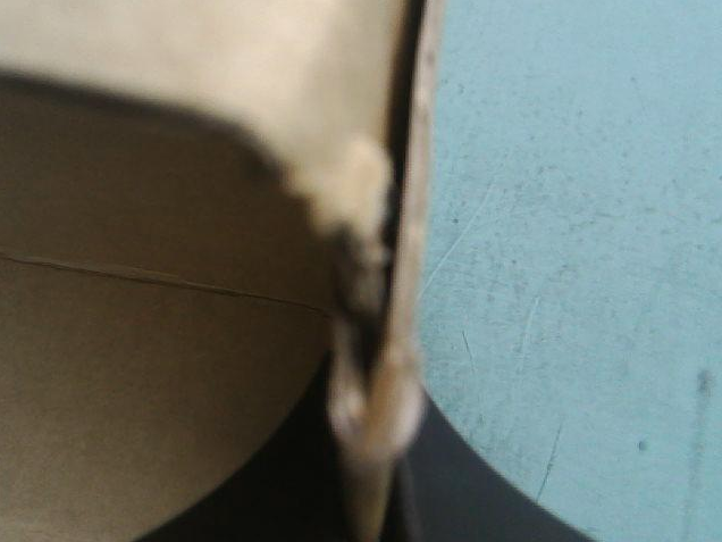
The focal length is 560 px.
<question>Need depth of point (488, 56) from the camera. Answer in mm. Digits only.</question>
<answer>281</answer>
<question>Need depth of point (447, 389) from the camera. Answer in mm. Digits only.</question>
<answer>232</answer>
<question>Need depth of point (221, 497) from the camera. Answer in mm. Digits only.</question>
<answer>69</answer>
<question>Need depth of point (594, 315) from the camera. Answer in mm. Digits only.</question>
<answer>240</answer>
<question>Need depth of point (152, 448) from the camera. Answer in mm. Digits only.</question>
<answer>208</answer>
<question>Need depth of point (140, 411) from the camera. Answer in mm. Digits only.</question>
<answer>210</answer>
